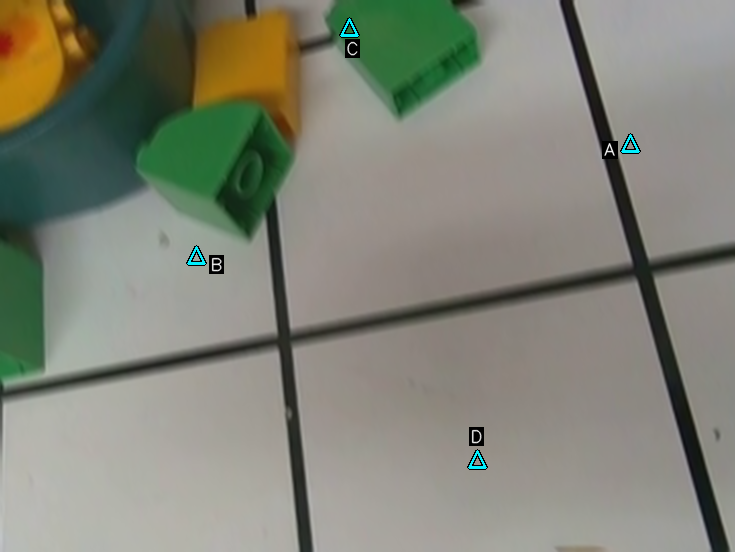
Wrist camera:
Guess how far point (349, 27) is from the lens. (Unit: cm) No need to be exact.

Looks like 25 cm.

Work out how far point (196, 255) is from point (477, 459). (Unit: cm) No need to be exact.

Around 11 cm, point to point.

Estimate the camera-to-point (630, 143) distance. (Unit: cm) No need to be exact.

Close to 24 cm.

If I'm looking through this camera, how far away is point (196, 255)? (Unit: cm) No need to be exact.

The depth is 25 cm.

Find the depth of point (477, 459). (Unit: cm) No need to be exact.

It's 21 cm away.

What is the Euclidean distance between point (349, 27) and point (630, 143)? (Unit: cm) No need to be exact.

Just about 9 cm.

